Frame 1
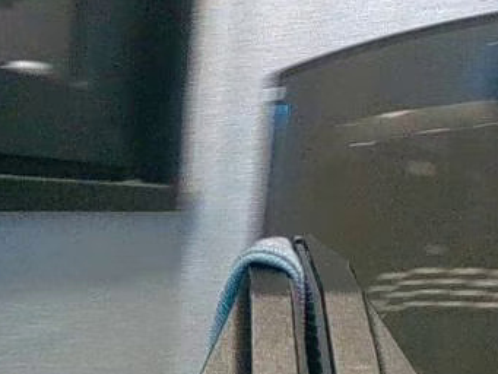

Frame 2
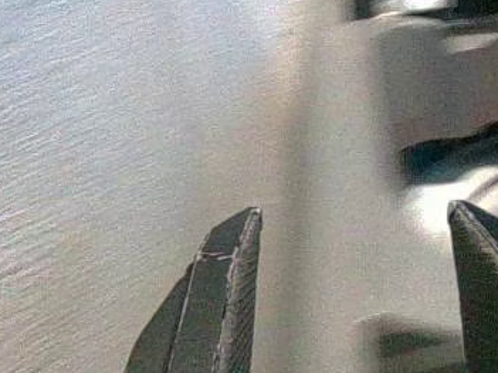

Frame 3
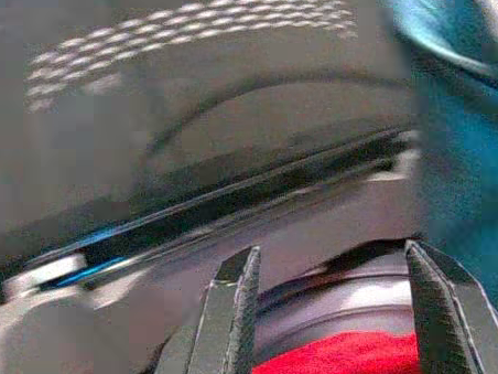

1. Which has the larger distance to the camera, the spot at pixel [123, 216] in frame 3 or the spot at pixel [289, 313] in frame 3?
the spot at pixel [289, 313] in frame 3
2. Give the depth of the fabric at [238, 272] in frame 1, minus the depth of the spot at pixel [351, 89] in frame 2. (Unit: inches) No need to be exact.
-10 in
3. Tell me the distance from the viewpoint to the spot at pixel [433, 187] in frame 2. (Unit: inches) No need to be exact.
17 in
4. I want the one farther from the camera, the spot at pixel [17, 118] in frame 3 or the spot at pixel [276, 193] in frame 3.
the spot at pixel [276, 193] in frame 3
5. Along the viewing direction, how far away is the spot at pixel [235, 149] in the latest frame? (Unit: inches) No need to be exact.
16 in
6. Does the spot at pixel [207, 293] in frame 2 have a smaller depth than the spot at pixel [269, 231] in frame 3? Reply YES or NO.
YES
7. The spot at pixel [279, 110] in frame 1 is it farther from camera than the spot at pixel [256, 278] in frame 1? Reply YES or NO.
YES
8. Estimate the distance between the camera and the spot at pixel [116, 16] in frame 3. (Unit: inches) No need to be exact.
14 in
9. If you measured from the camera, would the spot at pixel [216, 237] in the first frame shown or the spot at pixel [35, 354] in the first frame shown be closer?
the spot at pixel [35, 354] in the first frame shown
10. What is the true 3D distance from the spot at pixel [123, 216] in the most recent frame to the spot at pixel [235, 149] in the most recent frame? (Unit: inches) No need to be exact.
5 in
